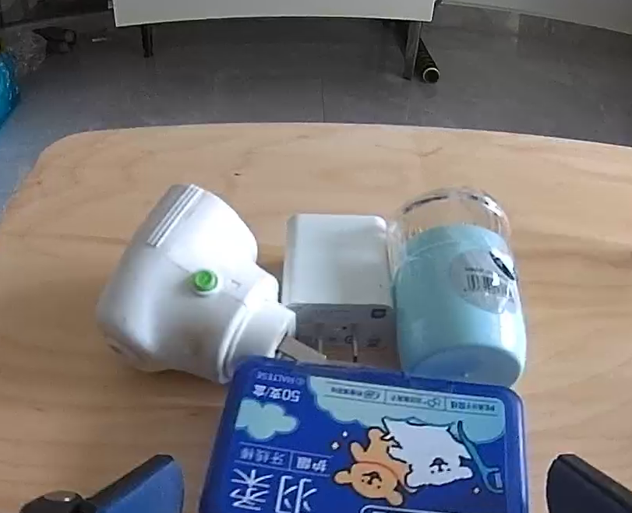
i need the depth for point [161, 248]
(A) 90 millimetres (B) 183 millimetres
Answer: (B)
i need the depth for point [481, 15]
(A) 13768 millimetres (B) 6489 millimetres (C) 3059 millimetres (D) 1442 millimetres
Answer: (D)
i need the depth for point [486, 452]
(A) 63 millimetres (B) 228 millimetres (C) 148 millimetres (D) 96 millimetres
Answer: (C)
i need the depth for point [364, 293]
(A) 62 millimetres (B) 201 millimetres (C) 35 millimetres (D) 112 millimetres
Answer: (B)
